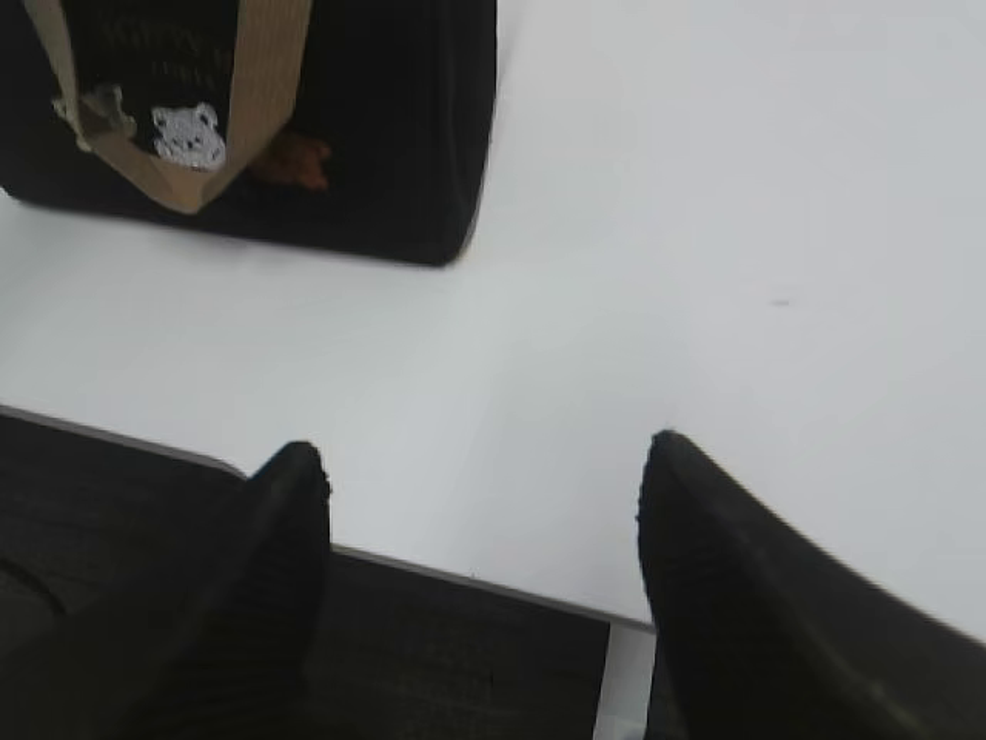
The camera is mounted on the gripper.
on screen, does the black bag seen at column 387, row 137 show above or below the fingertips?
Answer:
above
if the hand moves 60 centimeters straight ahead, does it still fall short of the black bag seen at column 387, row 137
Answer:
no
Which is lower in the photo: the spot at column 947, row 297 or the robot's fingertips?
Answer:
the robot's fingertips
